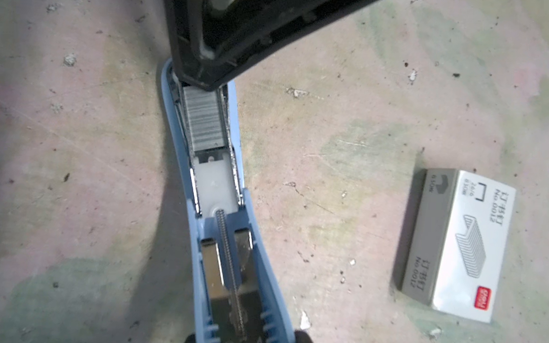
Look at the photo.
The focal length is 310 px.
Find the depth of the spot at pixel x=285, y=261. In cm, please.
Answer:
13.4 cm
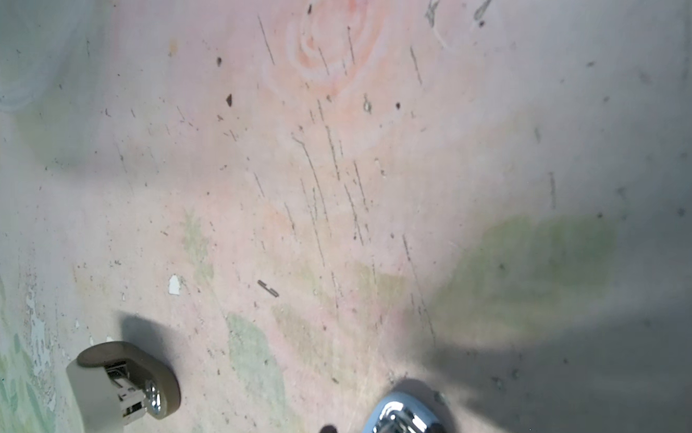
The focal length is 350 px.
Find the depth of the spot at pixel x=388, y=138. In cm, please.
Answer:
10.8 cm
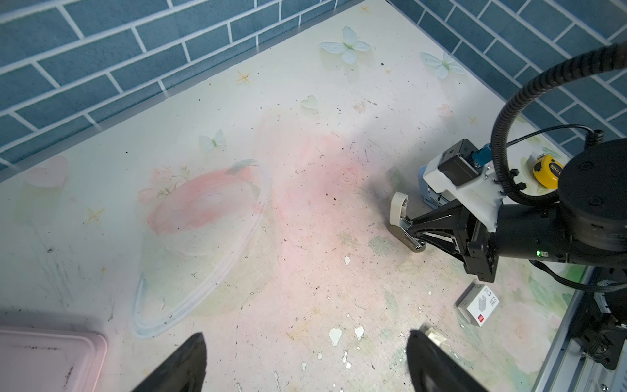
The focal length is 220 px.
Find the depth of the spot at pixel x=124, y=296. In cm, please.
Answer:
28.5 cm
